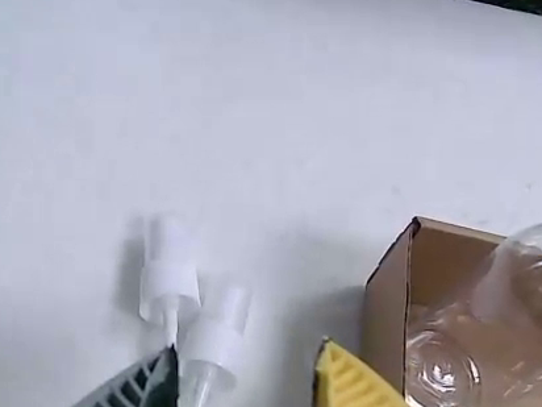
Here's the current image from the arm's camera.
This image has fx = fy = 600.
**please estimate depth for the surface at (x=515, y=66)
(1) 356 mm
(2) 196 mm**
(1)

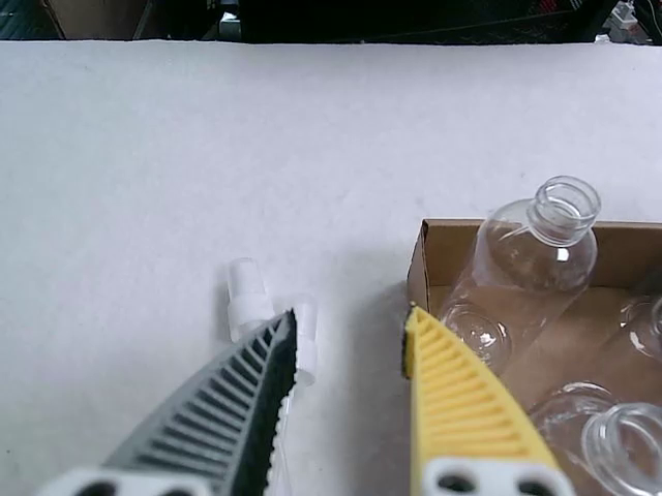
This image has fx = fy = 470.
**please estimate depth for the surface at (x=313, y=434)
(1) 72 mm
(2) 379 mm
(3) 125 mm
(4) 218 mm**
(4)

